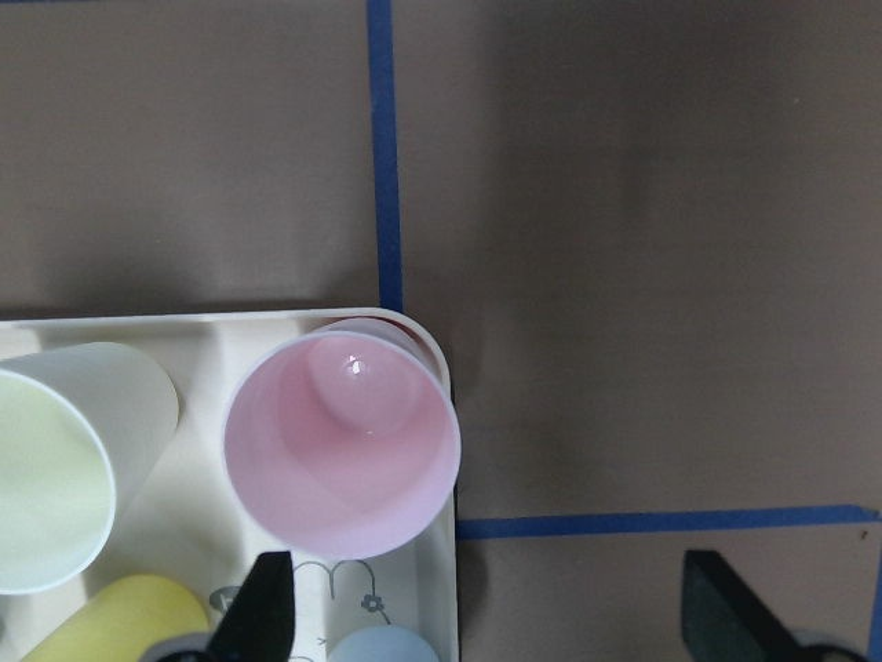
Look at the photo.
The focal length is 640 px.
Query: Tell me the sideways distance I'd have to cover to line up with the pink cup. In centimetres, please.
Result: Left: 6 cm.
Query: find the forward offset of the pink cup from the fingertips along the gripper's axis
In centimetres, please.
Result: 12 cm.
